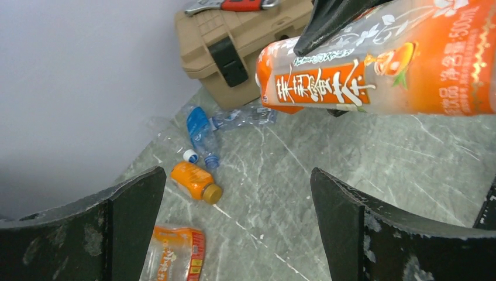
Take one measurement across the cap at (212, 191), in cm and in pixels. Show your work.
Real size ~ 4.0 cm
Endpoints: (207, 202), (216, 185)
Size in the image = sqrt((216 - 207)**2 + (202 - 185)**2) = 19 px
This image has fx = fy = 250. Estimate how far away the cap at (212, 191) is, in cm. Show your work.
Depth = focal length * real size / size in the image = 250 * 4.0 / 19 = 52.6 cm
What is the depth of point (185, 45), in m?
0.528
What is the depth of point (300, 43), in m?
0.167
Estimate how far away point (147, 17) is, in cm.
61.8
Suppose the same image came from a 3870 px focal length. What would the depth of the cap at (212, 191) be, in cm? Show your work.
Depth = focal length * real size / size in the image = 3870 * 4.0 / 19 = 814.7 cm
